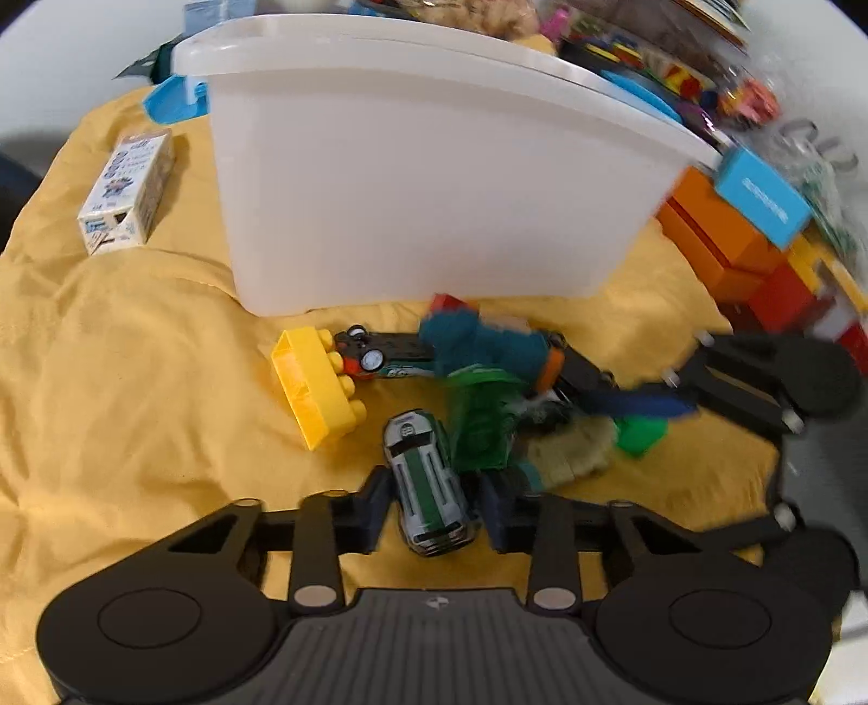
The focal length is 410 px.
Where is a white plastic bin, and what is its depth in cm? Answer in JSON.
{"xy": [423, 174], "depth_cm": 15.2}
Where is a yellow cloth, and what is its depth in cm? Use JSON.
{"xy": [136, 380], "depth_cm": 15.5}
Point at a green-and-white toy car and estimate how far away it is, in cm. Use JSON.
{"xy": [432, 483], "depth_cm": 14.2}
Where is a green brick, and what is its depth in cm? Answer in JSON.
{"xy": [483, 418], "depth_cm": 14.5}
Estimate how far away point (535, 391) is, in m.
0.175
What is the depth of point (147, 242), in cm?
21.0
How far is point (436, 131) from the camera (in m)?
0.134
